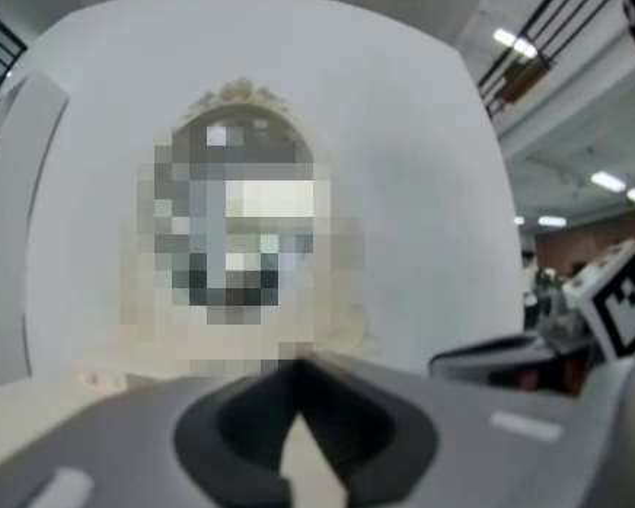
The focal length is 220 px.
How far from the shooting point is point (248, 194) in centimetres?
51.7

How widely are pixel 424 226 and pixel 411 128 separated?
303mm

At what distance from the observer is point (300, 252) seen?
506 millimetres

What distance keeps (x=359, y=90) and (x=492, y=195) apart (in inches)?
21.49

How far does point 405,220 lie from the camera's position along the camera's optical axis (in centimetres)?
55.2

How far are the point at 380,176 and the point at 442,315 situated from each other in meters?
0.40

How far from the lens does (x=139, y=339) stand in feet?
1.41

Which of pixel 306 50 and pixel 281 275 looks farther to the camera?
pixel 306 50

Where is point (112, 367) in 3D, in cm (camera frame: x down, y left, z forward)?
(24.3, 41.3, 31.4)

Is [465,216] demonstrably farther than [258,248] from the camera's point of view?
Yes

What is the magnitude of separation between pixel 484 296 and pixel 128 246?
988 millimetres

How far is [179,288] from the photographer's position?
1.550 feet

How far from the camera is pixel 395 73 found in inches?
23.98

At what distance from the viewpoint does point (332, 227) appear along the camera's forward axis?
51.3 cm

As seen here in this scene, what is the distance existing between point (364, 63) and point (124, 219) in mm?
892

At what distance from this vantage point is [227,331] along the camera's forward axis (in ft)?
1.53

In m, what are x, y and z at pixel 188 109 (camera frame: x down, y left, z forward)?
(-0.412, 0.359, 0.487)

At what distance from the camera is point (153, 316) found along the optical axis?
0.44 m

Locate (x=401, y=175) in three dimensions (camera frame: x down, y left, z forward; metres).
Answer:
(-0.211, -0.230, 0.564)

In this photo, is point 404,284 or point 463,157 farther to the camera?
point 463,157

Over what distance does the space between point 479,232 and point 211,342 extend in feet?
2.59
